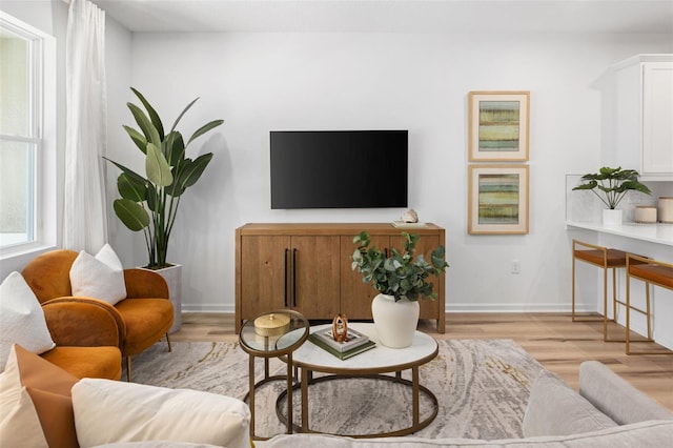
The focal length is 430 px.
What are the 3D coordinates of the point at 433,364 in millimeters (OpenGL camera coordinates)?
(665, -959, -2926)

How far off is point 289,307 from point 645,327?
293cm

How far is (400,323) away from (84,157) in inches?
101

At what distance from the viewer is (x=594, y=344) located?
3.31 metres

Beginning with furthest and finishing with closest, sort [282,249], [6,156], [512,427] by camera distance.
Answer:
[282,249] → [6,156] → [512,427]

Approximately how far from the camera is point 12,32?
284 centimetres

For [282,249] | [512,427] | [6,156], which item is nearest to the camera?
[512,427]

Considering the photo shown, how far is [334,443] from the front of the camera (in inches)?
27.1

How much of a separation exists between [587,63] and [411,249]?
128 inches

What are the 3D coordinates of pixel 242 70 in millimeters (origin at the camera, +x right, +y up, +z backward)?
(-895, 1455, -4070)

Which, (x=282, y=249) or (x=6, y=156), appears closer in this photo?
(x=6, y=156)

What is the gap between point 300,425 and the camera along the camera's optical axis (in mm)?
2117

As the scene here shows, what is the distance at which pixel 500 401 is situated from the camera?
241 centimetres

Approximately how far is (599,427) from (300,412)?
5.44 ft

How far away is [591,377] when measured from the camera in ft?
3.83

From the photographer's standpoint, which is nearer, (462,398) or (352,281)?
(462,398)

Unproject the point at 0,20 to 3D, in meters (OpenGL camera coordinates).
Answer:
(-2.13, 1.29, -2.72)

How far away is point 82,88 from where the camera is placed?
3086mm

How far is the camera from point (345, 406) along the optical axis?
2344 millimetres

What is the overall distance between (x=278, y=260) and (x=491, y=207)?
2.09 m

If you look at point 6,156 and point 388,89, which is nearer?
point 6,156

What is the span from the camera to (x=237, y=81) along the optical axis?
4.07 meters

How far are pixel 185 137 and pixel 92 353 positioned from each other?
2542mm
